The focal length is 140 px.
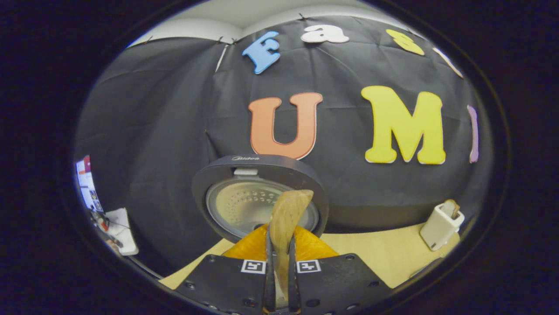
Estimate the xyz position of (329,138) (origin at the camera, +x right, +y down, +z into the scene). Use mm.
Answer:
(185, -130, 472)

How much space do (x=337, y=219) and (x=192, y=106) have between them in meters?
0.908

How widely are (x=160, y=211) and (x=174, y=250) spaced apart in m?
0.334

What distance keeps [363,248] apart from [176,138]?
974 mm

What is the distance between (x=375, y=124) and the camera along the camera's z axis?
1.254ft

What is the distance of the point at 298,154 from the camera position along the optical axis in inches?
21.02

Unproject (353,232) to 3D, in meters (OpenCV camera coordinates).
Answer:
(0.332, 0.301, 0.506)

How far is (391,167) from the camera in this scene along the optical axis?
1.245 feet

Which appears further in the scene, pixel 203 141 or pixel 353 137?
pixel 203 141

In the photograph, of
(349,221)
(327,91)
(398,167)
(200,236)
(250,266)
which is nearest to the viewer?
(250,266)

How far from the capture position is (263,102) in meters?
0.563

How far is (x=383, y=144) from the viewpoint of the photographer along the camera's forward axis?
0.381m

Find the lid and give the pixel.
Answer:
[259,198]

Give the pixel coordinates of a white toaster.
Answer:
(438, 225)

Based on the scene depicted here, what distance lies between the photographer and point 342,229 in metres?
0.525

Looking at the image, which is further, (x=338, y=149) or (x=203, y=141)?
(x=203, y=141)

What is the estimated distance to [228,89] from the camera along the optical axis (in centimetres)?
60.5

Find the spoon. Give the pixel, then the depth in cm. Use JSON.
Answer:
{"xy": [286, 217], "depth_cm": 10.5}

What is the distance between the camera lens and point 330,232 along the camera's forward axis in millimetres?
555

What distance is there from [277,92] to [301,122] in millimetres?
194
